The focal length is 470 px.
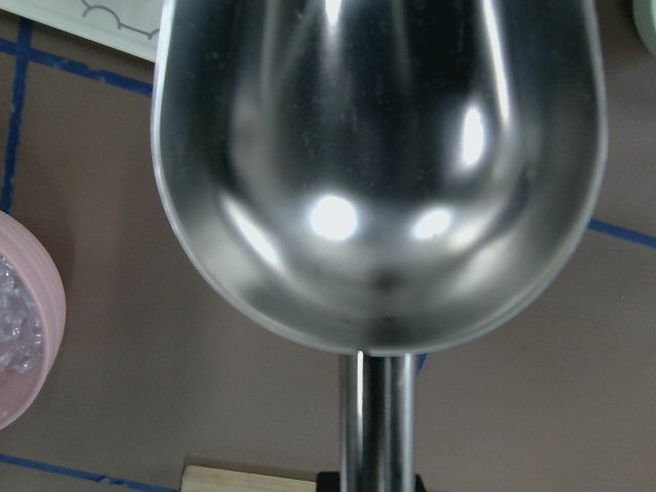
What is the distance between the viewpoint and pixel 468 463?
1.658 ft

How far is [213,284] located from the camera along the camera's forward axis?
11.8 centimetres

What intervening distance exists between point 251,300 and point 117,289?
1.160 feet

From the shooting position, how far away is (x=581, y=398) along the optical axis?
0.484 meters

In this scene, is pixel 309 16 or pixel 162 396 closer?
pixel 309 16

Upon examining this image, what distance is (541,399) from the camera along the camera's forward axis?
48.3cm

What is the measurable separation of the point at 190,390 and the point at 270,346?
92 millimetres

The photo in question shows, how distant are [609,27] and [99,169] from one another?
0.426 metres

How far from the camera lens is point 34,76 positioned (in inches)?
14.50

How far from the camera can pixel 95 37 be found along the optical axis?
35.4cm

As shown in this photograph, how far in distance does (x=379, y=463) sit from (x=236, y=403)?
395 mm

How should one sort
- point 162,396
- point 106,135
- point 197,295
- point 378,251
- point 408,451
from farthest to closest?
point 162,396 > point 197,295 > point 106,135 > point 378,251 > point 408,451

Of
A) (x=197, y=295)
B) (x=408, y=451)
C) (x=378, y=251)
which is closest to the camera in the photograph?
(x=408, y=451)

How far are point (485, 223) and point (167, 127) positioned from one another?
94 mm

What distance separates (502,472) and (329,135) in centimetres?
49.9

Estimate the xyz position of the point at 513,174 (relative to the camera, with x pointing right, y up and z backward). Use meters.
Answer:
(0.054, 0.021, -0.141)

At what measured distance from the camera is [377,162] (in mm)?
140

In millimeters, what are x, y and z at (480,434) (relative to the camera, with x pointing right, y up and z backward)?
(157, -198, -494)

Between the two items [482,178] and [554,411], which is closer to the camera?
[482,178]

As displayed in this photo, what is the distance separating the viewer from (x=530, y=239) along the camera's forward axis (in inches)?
5.22

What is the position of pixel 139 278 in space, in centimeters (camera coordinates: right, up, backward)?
(-16.9, -3.0, -42.4)

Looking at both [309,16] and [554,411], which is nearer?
[309,16]

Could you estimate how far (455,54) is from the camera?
0.144 meters
